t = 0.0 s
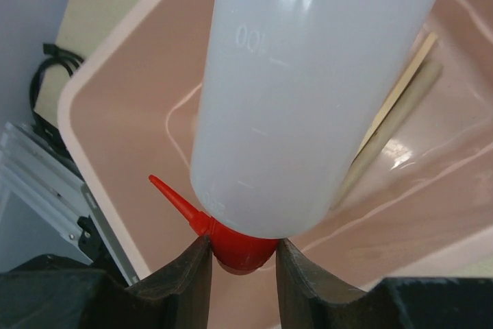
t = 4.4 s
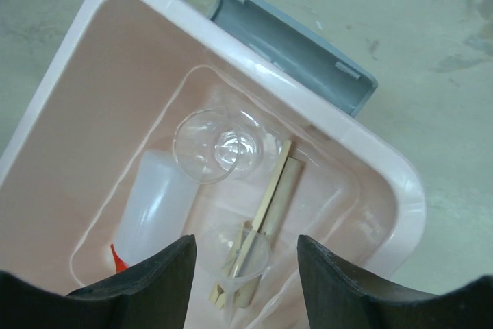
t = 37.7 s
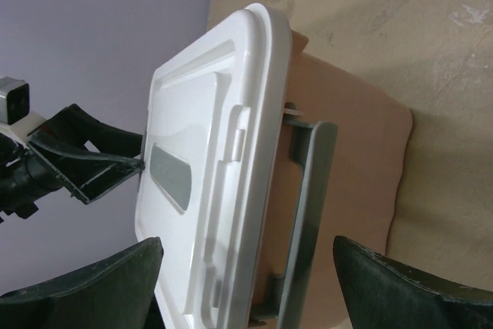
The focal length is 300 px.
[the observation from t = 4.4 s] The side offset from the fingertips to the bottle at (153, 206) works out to 9 cm to the left.
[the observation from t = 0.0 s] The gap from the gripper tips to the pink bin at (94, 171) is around 12 cm.
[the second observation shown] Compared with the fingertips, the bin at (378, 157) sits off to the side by 6 cm to the right.
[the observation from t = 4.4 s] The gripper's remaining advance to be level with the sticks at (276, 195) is 11 cm.
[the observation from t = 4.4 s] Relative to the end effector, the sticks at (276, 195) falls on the right.
